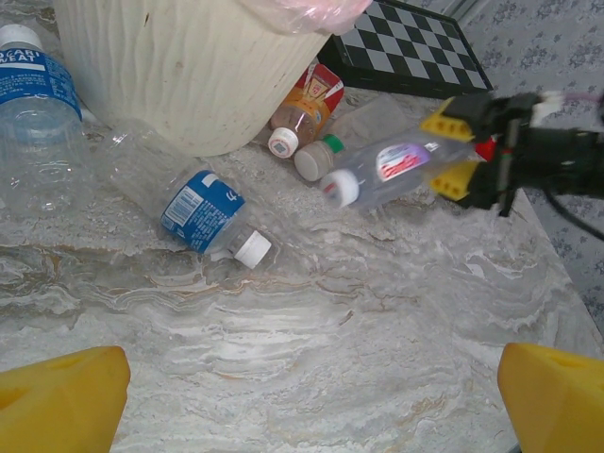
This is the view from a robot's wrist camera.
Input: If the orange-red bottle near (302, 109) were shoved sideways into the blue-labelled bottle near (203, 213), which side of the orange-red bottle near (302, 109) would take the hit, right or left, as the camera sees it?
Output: left
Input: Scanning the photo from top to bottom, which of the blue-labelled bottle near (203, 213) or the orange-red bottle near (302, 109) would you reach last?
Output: the blue-labelled bottle
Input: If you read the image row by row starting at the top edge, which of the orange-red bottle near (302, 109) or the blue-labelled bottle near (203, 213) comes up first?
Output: the orange-red bottle
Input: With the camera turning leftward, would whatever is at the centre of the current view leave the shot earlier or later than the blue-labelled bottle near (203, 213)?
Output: earlier
